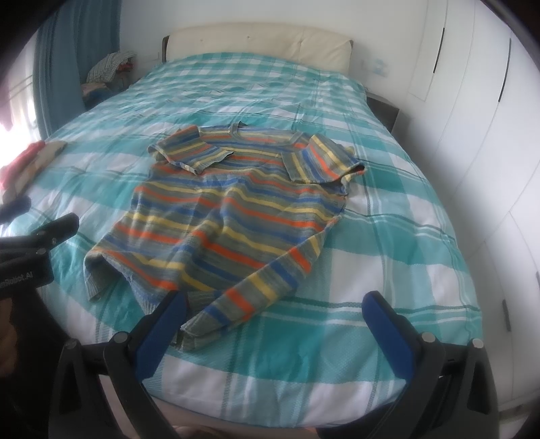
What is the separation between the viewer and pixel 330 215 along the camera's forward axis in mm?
313

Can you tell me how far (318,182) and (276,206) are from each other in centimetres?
10.6

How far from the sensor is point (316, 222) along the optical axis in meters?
0.295

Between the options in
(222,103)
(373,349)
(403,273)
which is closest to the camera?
(373,349)

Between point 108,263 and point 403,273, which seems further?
point 403,273

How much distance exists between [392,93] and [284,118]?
173.0cm

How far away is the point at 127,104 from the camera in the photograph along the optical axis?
30.19 inches

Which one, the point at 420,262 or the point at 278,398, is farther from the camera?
the point at 420,262

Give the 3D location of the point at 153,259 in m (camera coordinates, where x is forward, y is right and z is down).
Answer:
(0.217, -0.141, 0.032)

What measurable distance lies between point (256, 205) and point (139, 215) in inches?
7.29

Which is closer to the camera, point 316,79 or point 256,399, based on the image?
point 256,399

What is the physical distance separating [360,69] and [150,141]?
189.2 cm

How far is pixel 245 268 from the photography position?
243 millimetres

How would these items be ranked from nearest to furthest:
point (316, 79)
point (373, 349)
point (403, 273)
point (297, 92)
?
point (373, 349) < point (403, 273) < point (297, 92) < point (316, 79)

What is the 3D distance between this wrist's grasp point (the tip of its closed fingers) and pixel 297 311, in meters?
0.113

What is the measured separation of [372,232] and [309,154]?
0.722ft

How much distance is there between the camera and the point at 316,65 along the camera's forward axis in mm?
1227

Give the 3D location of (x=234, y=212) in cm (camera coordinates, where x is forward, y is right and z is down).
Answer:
(28.2, -5.3, -2.8)

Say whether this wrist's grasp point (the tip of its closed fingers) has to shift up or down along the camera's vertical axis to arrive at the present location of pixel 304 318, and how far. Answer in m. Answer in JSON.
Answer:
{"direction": "down", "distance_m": 0.060}

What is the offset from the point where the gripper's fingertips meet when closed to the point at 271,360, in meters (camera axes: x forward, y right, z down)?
(0.064, -0.002, 0.099)

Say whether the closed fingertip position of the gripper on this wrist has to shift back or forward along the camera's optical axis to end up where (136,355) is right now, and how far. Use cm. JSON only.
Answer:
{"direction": "back", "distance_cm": 7.3}

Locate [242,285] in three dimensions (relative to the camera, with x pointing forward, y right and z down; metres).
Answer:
(0.210, -0.032, 0.055)

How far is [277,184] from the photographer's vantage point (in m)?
0.350

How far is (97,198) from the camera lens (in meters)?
0.304

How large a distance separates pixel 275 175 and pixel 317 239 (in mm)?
170

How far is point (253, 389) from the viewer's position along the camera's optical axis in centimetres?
17.3

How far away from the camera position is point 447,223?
340mm
